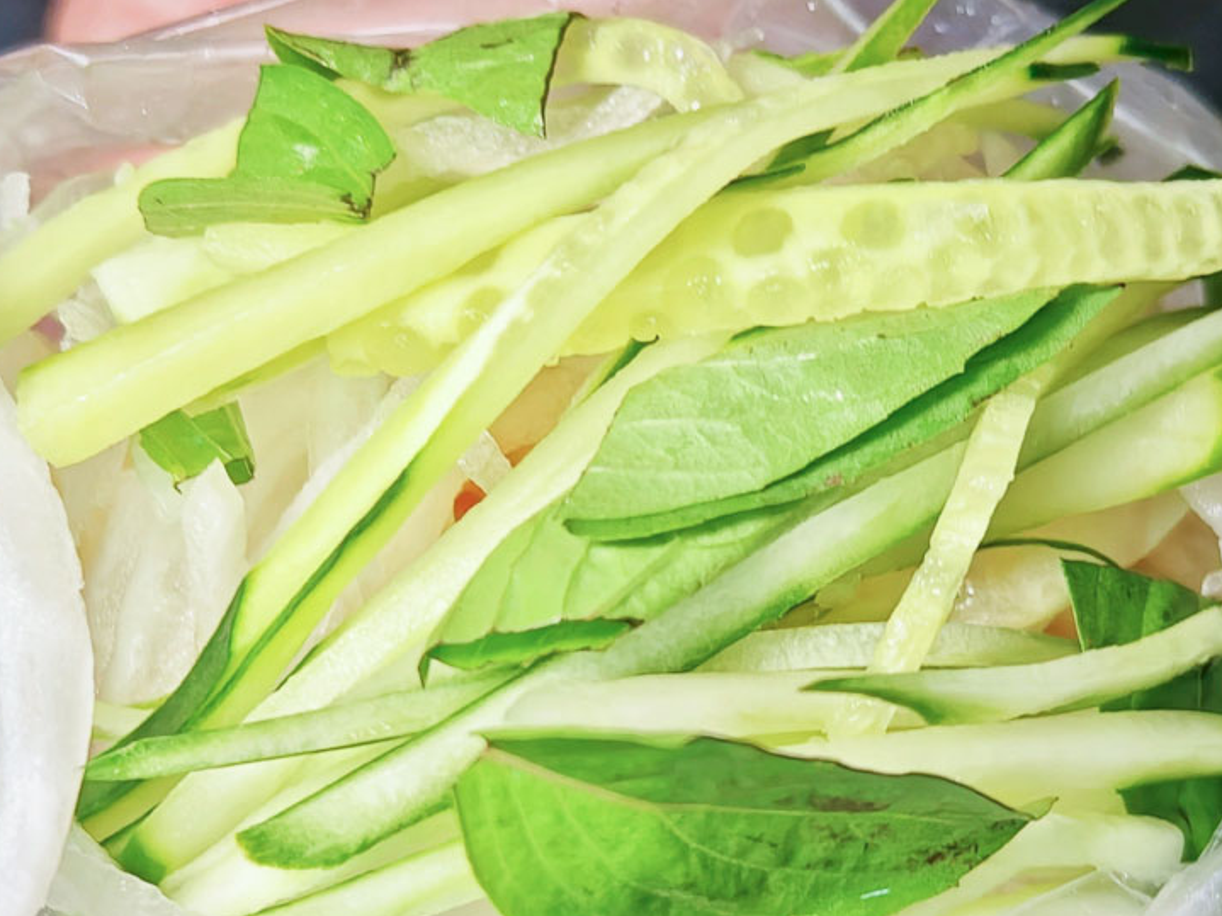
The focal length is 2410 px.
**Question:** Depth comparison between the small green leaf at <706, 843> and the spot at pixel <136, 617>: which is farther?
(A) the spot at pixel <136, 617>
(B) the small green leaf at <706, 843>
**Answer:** (A)

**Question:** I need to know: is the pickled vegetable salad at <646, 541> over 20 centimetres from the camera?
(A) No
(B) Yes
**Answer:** (A)

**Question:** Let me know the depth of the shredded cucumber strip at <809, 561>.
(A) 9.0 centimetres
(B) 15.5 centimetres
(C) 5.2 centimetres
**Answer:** (B)

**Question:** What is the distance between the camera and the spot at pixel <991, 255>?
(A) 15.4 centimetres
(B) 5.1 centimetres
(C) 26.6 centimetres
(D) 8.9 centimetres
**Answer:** (A)

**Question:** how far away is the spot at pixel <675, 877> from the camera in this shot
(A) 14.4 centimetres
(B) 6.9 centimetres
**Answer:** (A)

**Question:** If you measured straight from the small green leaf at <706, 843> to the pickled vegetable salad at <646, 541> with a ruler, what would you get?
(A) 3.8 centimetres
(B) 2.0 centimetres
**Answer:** (B)

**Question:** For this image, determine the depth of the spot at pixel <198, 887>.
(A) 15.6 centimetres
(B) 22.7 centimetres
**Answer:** (A)

